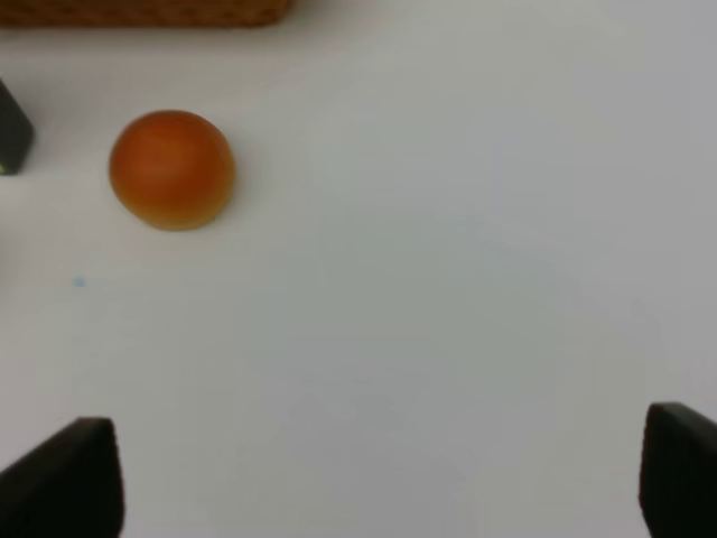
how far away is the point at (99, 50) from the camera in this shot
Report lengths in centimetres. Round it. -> 43
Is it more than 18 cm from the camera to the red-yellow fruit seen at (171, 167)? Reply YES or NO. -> YES.
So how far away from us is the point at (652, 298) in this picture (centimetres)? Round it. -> 38
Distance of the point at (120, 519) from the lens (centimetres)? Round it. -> 12
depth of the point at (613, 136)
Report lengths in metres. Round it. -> 0.42
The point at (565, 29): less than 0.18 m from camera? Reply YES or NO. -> NO.
